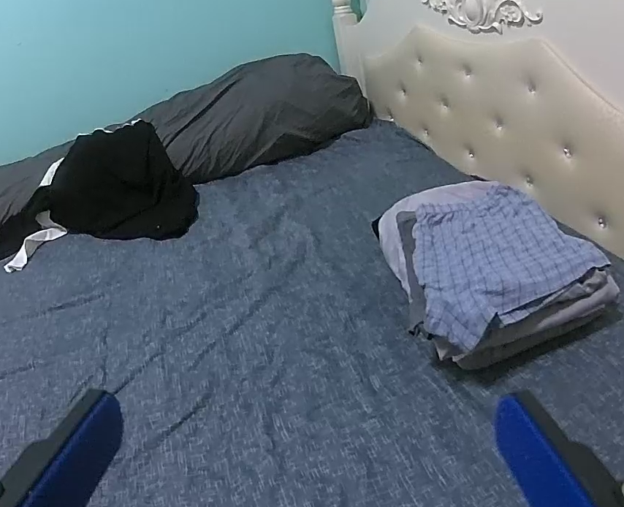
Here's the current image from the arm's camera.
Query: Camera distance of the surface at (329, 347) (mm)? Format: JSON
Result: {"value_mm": 643}
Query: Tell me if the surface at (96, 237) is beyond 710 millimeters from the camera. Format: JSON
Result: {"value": true}
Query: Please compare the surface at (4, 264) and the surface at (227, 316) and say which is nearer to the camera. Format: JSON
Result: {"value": "surface at (227, 316)"}
